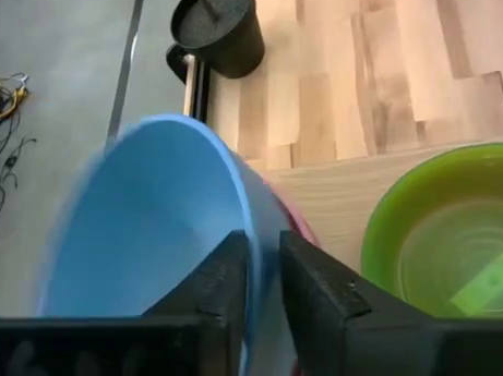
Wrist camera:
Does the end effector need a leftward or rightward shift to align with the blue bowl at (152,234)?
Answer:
left
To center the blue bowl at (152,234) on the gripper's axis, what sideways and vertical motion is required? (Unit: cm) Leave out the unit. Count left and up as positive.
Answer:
(5.4, -3.8)
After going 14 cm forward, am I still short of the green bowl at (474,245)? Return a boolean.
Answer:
false
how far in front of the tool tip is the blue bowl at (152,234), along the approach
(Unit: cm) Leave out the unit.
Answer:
7.7
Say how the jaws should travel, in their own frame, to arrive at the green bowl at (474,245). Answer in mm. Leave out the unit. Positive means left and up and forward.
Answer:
(-123, -43, 73)
